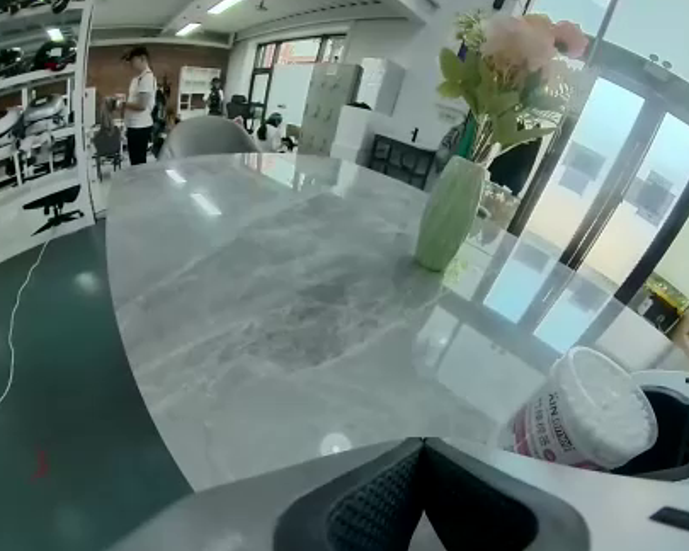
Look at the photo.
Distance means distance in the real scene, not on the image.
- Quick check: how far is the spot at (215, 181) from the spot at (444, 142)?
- ~2913 millimeters
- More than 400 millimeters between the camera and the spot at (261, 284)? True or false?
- false
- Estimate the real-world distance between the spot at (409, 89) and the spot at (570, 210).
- ~2454 millimeters
